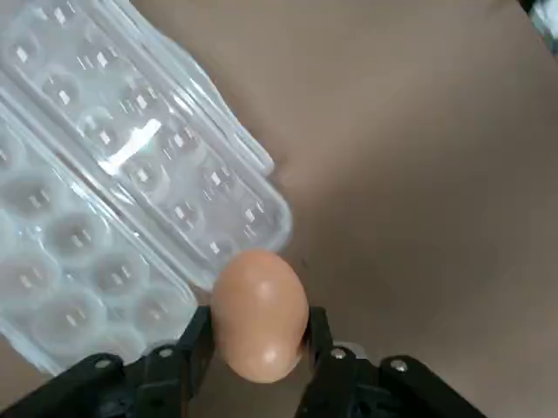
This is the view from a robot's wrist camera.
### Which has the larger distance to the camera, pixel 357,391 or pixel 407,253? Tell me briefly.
Pixel 407,253.

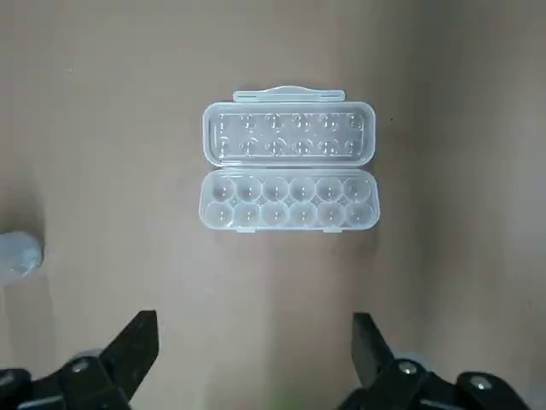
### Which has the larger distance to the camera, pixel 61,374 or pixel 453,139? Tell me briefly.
Pixel 453,139.

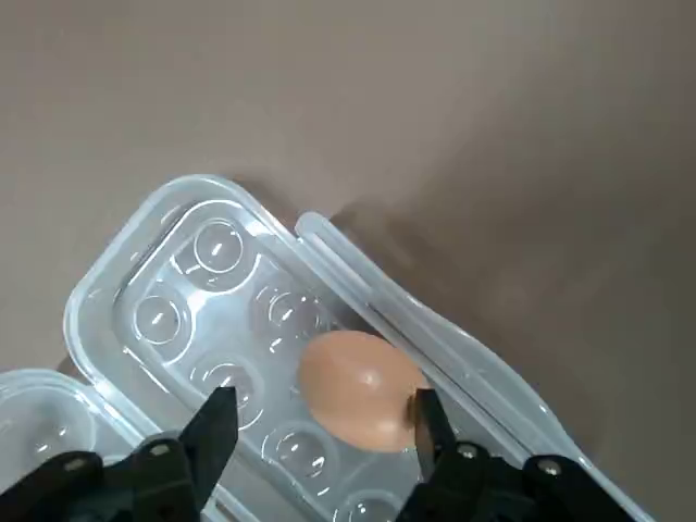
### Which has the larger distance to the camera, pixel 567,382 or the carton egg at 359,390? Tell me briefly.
Pixel 567,382.

